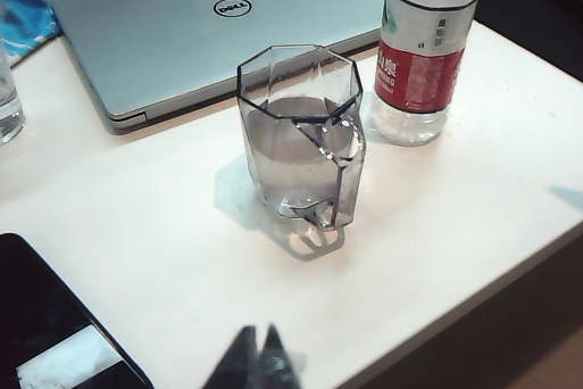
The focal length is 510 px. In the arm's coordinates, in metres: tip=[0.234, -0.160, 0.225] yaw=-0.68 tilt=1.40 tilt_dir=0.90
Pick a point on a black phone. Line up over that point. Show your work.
Black phone: at (21, 346)
Where the gripper would land: below the picture
Error right in the picture ≈ -0.156 m
Error up in the picture ≈ 0.100 m
Picture right, in the arm's axes = (cos(yaw), sin(yaw)) = (cos(-0.68), sin(-0.68)) = (0.778, -0.629)
Picture up, in the arm's axes = (-sin(yaw), cos(yaw)) = (0.629, 0.778)
Move = error right · picture right + error up · picture up = -0.156 · (0.778, -0.629) + 0.100 · (0.629, 0.778) = (-0.058, 0.176) m
New position = tip + move = (0.234, -0.160) + (-0.058, 0.176) = (0.176, 0.016) m
Distance to move = √((-0.058)² + 0.176²) = 0.185 m
Lined up before moving (within 0.02 m)? 0.185 ≥ 0.02, so no
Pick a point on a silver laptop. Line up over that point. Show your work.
Silver laptop: at (159, 42)
Where the gripper would land: below the picture
Error right in the picture ≈ -0.144 m
Error up in the picture ≈ 0.391 m
Picture right, in the arm's axes = (cos(yaw), sin(yaw)) = (cos(-0.68), sin(-0.68)) = (0.778, -0.629)
Picture up, in the arm's axes = (-sin(yaw), cos(yaw)) = (0.629, 0.778)
Move = error right · picture right + error up · picture up = -0.144 · (0.778, -0.629) + 0.391 · (0.629, 0.778) = (0.134, 0.395) m
New position = tip + move = (0.234, -0.160) + (0.134, 0.395) = (0.368, 0.235) m
Distance to move = √(0.134² + 0.395²) = 0.417 m
Lined up before moving (within 0.02 m)? 0.417 ≥ 0.02, so no
